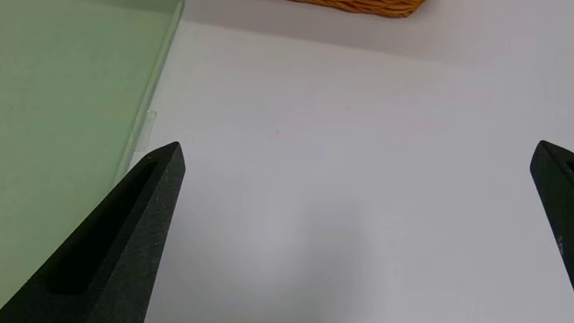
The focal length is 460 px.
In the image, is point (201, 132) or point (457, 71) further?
point (457, 71)

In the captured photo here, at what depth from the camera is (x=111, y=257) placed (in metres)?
0.08

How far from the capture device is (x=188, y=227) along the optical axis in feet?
0.84

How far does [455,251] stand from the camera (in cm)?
26.0

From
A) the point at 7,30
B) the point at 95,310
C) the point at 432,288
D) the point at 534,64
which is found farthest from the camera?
the point at 534,64

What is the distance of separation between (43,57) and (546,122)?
0.35 meters

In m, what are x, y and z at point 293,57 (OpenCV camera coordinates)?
(0.005, -0.074, 0.329)

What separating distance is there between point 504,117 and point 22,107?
317 mm

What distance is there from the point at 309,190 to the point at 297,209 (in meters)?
0.01

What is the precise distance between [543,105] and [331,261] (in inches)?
8.17

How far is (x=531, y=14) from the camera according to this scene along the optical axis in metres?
0.38

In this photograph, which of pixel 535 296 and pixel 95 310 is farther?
pixel 535 296

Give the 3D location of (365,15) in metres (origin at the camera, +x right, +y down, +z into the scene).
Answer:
(0.063, -0.116, 0.361)

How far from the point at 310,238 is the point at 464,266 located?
0.299ft

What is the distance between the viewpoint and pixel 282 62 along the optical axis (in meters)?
0.33

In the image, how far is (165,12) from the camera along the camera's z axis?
0.34m

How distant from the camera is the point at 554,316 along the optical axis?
24.4 cm

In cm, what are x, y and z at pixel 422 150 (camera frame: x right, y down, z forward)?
(9.0, -0.7, 29.6)

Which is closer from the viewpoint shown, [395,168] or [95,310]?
[95,310]

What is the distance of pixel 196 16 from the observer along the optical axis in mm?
342

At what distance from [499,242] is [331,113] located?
134 millimetres

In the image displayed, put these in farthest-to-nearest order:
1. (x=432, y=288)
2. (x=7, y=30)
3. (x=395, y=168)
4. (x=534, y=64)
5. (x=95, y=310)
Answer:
(x=534, y=64) > (x=7, y=30) > (x=395, y=168) > (x=432, y=288) > (x=95, y=310)

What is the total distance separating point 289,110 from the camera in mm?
304
